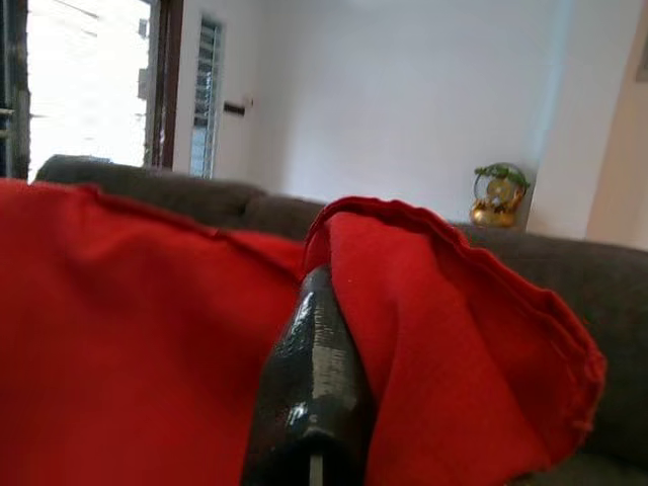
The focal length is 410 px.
Which is further into the scene, the spot at pixel [87, 257] or the spot at pixel [593, 300]? -> The more distant is the spot at pixel [593, 300].
In this picture, how far from the camera is the spot at pixel [577, 437], in cm? No need to be exact. -> Close to 7 centimeters.
Can you tell how far the spot at pixel [578, 442] is from the camera, in cm? No need to be exact. -> The camera is 7 centimeters from the spot at pixel [578, 442].
